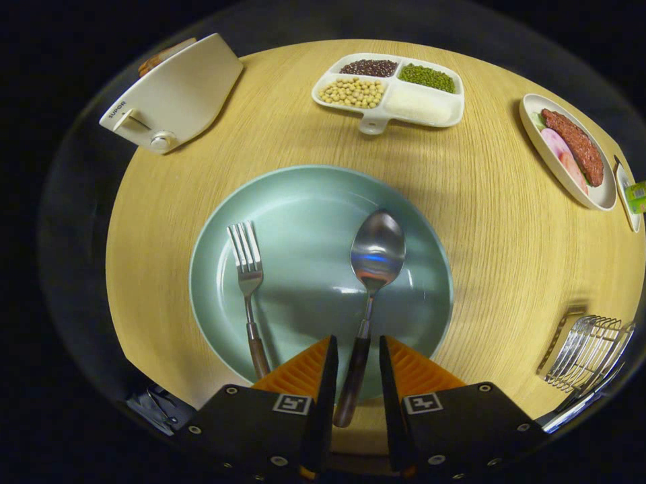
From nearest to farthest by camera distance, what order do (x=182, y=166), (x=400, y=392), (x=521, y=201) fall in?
(x=400, y=392), (x=521, y=201), (x=182, y=166)

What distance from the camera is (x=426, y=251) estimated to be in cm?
14.4

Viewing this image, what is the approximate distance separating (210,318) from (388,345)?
149mm

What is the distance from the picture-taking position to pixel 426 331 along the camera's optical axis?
138 millimetres

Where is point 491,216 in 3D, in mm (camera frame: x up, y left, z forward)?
(29, -149, 154)

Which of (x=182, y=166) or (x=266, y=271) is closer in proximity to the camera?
(x=266, y=271)

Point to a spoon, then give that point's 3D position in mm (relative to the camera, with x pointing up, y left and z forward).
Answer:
[377,252], at (-8, -39, 153)

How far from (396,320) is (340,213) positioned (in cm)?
10.6

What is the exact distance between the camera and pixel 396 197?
0.480 ft

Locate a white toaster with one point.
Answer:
[175,94]

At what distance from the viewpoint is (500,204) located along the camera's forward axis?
153 mm

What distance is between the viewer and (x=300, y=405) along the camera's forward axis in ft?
0.201

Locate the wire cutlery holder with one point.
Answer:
[585, 353]

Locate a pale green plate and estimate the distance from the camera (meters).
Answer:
[299,195], 0.176 meters

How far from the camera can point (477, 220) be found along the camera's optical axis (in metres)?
0.158

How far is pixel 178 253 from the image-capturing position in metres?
0.215

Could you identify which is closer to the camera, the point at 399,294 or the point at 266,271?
the point at 399,294

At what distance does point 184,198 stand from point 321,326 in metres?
0.225

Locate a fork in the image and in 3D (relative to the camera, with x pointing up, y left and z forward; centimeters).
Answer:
(247, 269), at (-2.5, 6.4, 17.8)

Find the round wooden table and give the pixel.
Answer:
(494, 222)

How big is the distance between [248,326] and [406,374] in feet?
0.421

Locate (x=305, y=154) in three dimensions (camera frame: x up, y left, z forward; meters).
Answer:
(0.097, 0.019, 0.198)

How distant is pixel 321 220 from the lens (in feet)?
0.573
